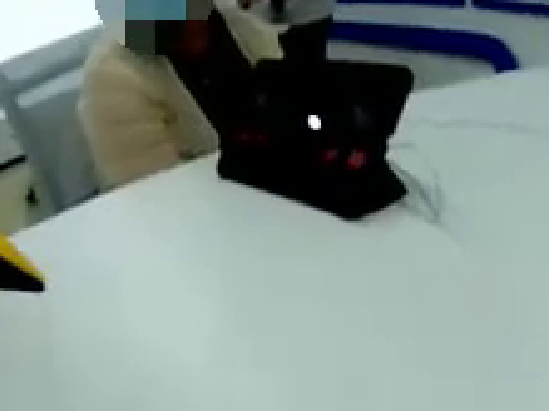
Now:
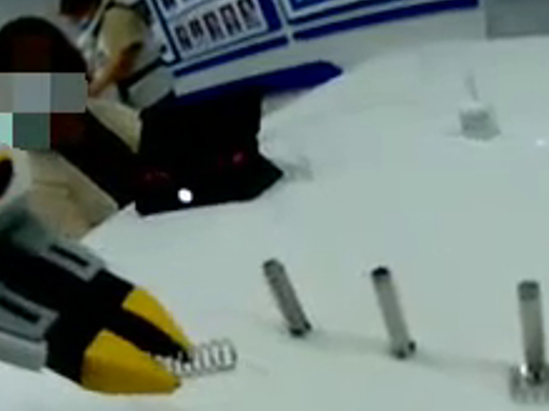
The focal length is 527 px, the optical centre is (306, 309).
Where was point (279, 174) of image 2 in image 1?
[400, 193]
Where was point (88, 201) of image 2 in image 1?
[186, 130]
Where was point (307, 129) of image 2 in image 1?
[453, 139]
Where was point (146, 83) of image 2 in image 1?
[305, 1]
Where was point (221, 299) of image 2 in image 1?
[248, 390]
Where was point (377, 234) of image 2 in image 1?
[493, 382]
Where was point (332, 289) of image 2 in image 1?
out of view
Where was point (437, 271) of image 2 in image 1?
out of view
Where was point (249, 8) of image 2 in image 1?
out of view
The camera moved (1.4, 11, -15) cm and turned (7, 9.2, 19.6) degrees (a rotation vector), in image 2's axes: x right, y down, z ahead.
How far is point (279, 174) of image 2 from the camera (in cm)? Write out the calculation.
Same point in image 1: (400, 193)
Lens distortion: small
Corrected for the turn = (400, 193) rotated by (-7, -9.2, -19.6) degrees = (283, 249)
Disparity in y = 249 - 174 = 75 px
Pixels from centre = 249 - 309 = -60 px
Depth = (focal length · move down - pixels from centre · move ahead) / disparity = (527 · 11 - (-60) · (-15)) / 75 = (5797 - 900) / 75 = 4897 / 75 = 65.3 cm
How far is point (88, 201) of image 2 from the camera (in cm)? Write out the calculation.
Same point in image 1: (186, 130)
Lens distortion: too large to triangulate
Depth by eye ≈ 93.0 cm
